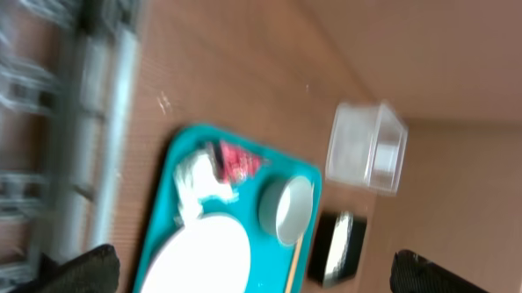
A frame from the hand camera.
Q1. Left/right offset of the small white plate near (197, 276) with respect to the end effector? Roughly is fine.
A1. Estimate: 8 centimeters to the left.

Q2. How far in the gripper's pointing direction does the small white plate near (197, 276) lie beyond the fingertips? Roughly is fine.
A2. Something like 21 centimeters.

